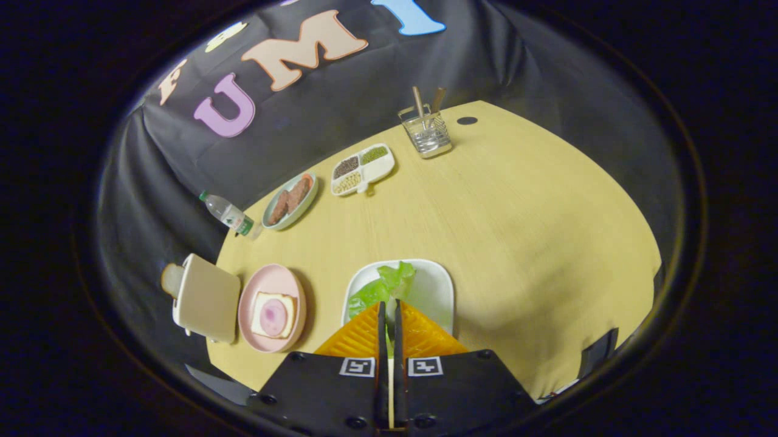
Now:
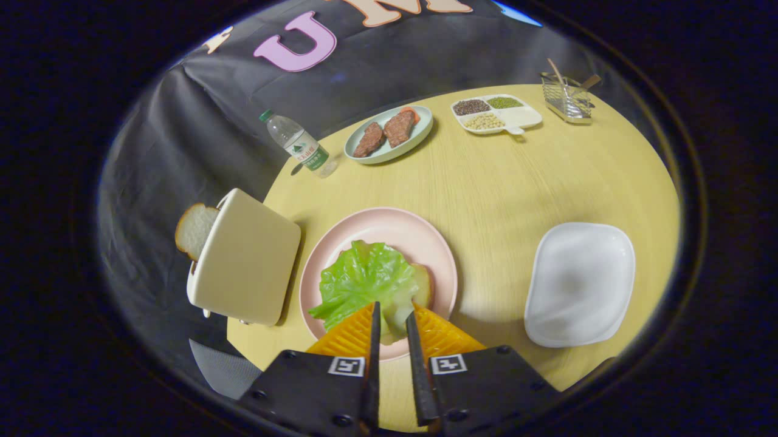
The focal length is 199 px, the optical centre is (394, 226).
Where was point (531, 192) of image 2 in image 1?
[362, 241]
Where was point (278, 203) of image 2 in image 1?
[227, 261]
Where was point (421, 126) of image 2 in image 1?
[307, 195]
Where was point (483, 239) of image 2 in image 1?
[326, 281]
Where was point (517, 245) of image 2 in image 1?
[345, 283]
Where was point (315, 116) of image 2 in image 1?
[247, 180]
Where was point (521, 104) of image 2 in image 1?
[386, 152]
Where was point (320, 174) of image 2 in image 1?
[251, 237]
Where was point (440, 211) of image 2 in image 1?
[307, 264]
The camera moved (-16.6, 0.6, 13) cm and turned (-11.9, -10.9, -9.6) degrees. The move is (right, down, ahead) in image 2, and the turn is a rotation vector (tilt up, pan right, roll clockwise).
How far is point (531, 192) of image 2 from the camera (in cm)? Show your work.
In image 1: (362, 241)
Lens distortion: too large to triangulate
Depth ≈ 21.2 cm
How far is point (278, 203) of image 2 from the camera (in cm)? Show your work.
In image 1: (227, 261)
Lens distortion: too large to triangulate
Depth ≈ 52.4 cm
